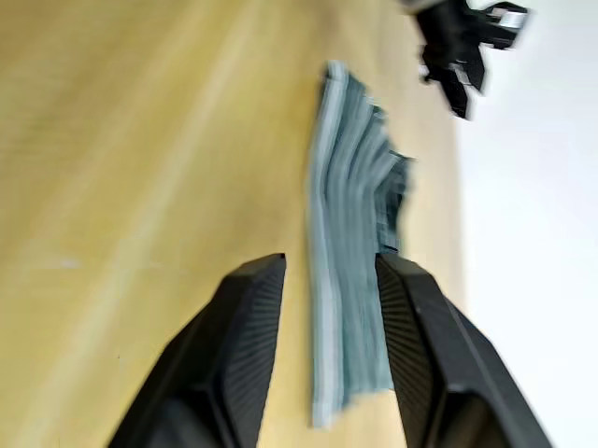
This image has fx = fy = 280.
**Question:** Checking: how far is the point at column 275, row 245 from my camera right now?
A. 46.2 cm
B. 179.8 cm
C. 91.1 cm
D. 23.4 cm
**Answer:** D. 23.4 cm

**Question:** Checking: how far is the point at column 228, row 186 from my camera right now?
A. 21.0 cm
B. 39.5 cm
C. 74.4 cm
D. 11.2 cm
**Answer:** A. 21.0 cm

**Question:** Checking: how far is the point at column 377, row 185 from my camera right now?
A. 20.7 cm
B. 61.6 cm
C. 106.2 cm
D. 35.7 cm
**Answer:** D. 35.7 cm

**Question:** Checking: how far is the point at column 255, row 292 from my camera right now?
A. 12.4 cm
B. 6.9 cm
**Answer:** B. 6.9 cm

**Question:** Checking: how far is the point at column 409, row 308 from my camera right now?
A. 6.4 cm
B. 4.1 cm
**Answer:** A. 6.4 cm

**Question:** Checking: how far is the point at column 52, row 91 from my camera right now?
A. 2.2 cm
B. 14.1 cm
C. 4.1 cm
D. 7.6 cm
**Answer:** B. 14.1 cm

